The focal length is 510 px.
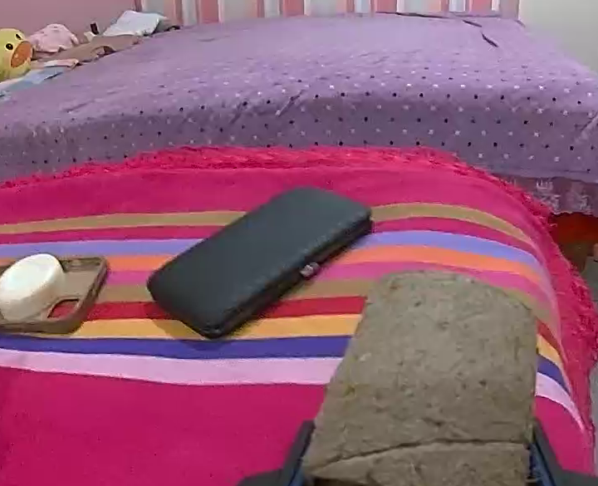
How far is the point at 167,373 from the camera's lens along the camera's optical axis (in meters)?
0.271

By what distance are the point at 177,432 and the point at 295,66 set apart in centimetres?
101.5

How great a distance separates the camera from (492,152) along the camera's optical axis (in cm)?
94.1

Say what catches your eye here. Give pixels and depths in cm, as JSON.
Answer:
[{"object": "grey-brown spongy block", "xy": [433, 407], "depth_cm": 9.4}]

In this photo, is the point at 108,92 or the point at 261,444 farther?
the point at 108,92

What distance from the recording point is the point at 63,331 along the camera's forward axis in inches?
12.55

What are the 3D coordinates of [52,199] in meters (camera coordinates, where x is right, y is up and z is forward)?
(-0.253, 0.048, 0.477)

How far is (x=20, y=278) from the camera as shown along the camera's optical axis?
34.8cm

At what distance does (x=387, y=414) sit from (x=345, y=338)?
0.177m

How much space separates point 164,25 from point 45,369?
294.8 cm

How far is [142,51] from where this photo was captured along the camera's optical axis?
6.264ft

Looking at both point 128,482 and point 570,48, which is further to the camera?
point 570,48

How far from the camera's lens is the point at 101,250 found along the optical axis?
1.293ft

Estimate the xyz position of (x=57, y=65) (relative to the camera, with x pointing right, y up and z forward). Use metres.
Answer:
(-1.047, 0.750, 1.903)

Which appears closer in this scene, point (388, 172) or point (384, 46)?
point (388, 172)

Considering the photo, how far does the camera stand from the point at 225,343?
286mm

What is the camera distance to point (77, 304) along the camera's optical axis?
346 millimetres

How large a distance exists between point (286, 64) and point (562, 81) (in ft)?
1.999
